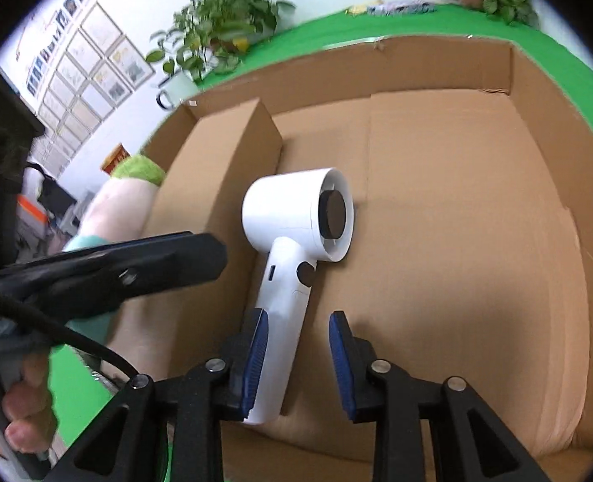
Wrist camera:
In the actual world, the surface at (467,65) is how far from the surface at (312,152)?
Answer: around 21.8 cm
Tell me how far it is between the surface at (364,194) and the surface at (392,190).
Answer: around 2.3 cm
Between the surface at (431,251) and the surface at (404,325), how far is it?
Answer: around 5.1 cm
